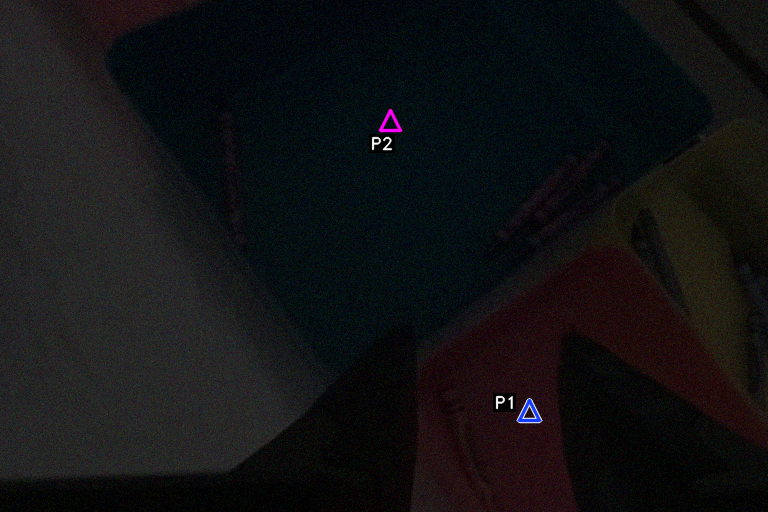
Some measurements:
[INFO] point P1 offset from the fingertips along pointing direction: 16.5 centimeters
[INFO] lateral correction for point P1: right
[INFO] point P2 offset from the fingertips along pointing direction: 26.9 centimeters
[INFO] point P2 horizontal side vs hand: left
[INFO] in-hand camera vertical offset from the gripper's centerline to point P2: up 0.3 centimeters
